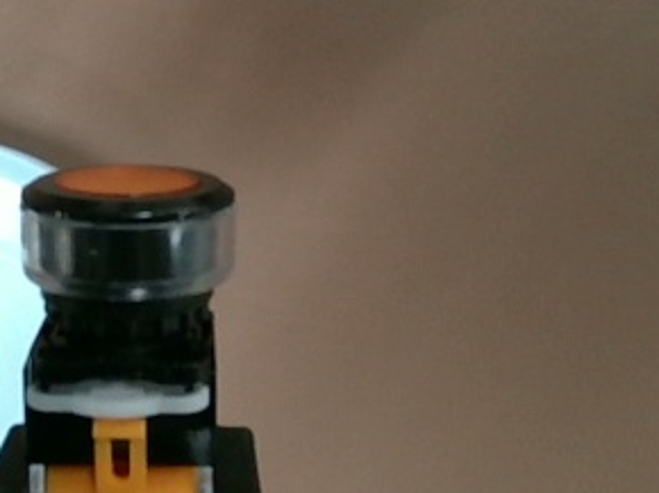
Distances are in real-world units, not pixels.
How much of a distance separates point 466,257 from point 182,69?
126mm

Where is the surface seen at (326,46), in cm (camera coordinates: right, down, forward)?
(-0.2, -7.1, 31.1)

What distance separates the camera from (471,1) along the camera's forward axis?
316 millimetres

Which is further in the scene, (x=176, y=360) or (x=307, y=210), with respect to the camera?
(x=307, y=210)

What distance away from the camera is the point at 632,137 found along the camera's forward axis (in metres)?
0.340

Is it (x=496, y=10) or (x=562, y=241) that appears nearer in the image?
(x=496, y=10)

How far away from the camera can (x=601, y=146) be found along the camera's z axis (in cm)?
33.9

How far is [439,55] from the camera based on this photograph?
0.319 metres

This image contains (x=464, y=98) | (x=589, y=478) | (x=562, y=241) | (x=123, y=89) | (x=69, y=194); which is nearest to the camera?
(x=69, y=194)

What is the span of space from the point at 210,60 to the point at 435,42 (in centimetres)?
8.0

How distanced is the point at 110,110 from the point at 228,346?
9.9cm

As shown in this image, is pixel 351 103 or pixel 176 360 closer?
pixel 176 360

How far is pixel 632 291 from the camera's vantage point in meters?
0.357

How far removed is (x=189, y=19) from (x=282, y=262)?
0.095 m

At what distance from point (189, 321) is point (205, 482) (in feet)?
0.079

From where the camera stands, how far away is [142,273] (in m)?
0.123

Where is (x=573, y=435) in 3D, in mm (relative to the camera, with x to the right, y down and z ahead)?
(92, 72, 368)

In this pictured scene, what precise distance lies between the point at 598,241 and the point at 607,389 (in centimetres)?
5.9

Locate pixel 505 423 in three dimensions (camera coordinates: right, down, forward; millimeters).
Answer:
(66, 67, 361)

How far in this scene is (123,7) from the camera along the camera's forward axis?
0.965 ft

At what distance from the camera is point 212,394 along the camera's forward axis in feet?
0.436

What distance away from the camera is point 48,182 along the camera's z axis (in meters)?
0.136

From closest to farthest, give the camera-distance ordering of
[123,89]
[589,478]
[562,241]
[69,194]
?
[69,194] → [123,89] → [562,241] → [589,478]
